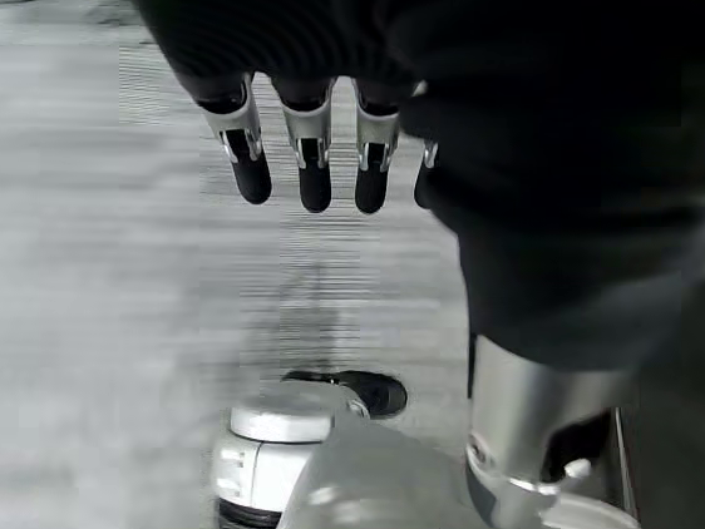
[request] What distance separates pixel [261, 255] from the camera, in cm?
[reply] 62.3 cm
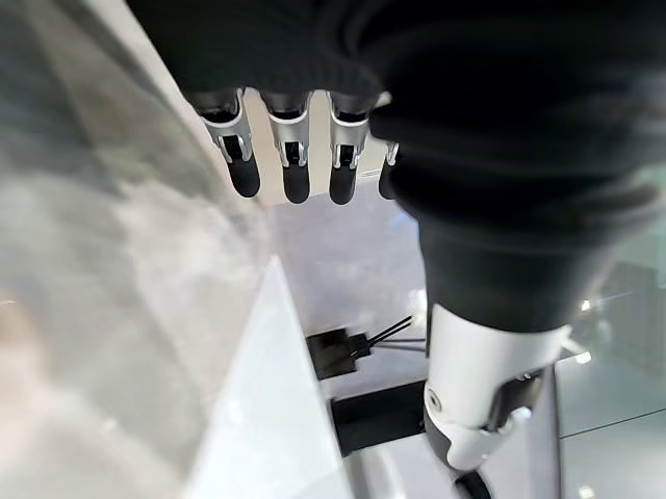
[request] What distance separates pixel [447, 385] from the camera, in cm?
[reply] 8.6 cm
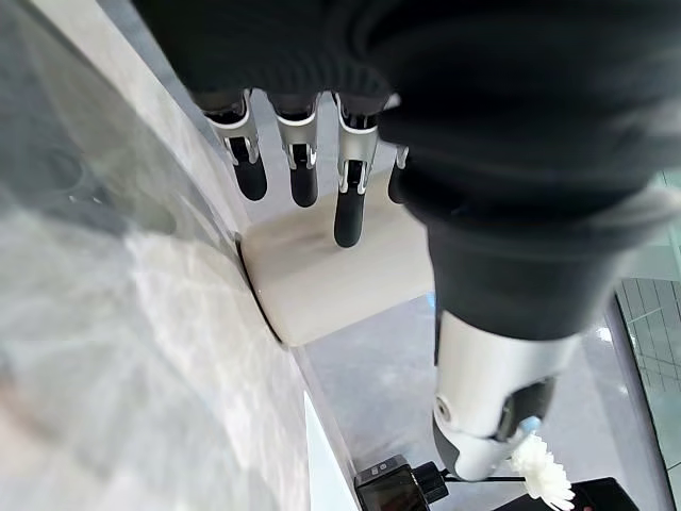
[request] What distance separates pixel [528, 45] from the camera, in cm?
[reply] 4.0 cm
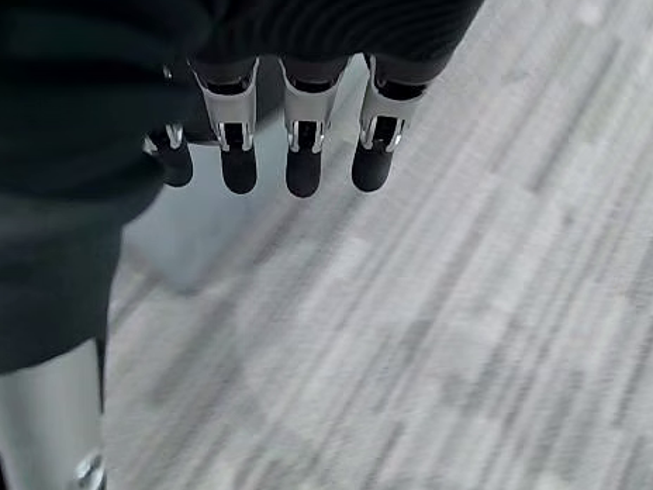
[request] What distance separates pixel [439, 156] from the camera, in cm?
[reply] 77.7 cm
